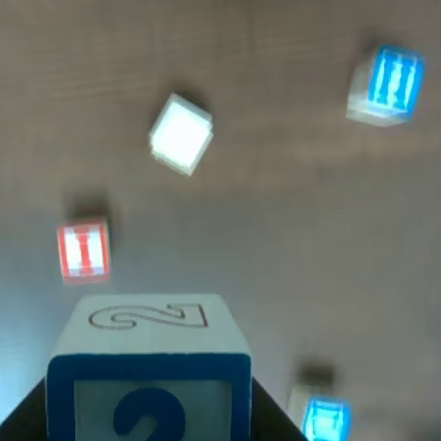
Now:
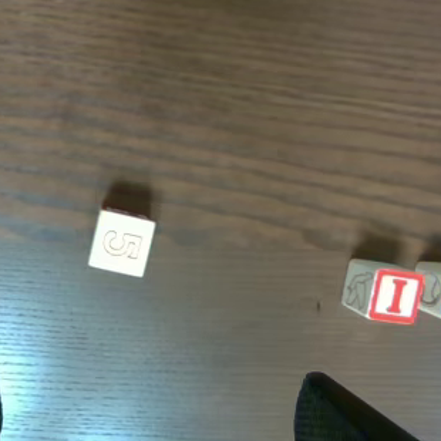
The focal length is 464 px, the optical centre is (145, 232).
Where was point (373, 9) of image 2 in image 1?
[20, 8]
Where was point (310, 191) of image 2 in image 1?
[13, 176]
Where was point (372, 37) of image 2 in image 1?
[26, 32]
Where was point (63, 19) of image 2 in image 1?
out of view
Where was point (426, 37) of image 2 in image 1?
[76, 17]
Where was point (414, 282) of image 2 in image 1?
[96, 235]
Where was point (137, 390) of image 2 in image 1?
out of view
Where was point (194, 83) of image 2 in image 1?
out of view
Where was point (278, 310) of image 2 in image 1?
[16, 285]
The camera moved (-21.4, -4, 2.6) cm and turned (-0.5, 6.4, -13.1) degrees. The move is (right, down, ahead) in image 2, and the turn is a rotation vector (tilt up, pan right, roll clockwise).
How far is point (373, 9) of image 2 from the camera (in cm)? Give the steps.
Same point in image 1: (20, 8)
Lens distortion: small
With the camera's turn undone = (20, 8) rotated by (0.5, -6.4, 13.1) degrees = (20, -33)
Disparity in x = 20 − 373 = -353 px
Pixels from centre = 20 − 145 = -125 px
Depth = (focal length × move right − pixels from centre × move ahead) ÷ disparity = (464 × (-21.4) − (-125) × 2.6) ÷ (-353) = (-9929.6 − (-325)) ÷ (-353) = -9604.6 ÷ (-353) = 27.2 cm
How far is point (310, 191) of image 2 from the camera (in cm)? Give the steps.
Same point in image 1: (13, 176)
Lens distortion: small
With the camera's turn undone = (13, 176) rotated by (0.5, -6.4, 13.1) degrees = (-27, 134)
Disparity in x = -27 − 310 = -337 px
Pixels from centre = -27 − 145 = -172 px
Depth = (focal length × move right − pixels from centre × move ahead) ÷ disparity = (464 × (-21.4) − (-172) × 2.6) ÷ (-337) = (-9929.6 − (-447.2)) ÷ (-337) = -9482.4 ÷ (-337) = 28.1 cm
